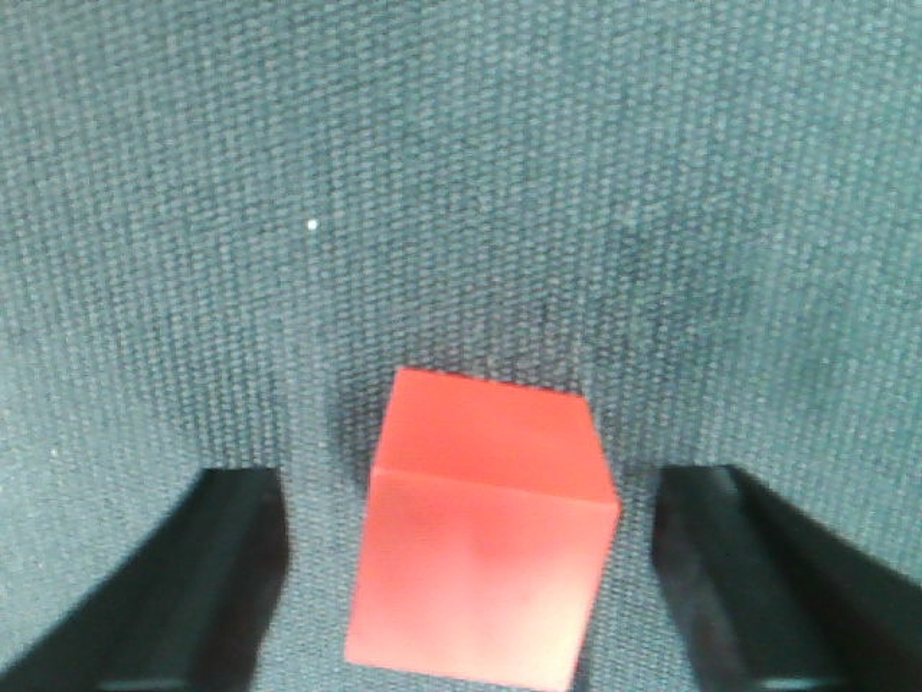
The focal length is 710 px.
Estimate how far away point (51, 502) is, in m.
0.144
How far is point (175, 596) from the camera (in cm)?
8.5
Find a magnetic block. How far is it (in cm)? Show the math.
Pixel: (483, 541)
Edge pixels: (367, 514), (610, 550)
Apparent size = sqrt((610 - 367)^2 + (550 - 514)^2) = 246 px
Physical size ≈ 3.4 cm
Distance = focal length * physical size / apparent size = 710 * 3.4 / 246 = 9.8 cm
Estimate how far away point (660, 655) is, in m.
0.142
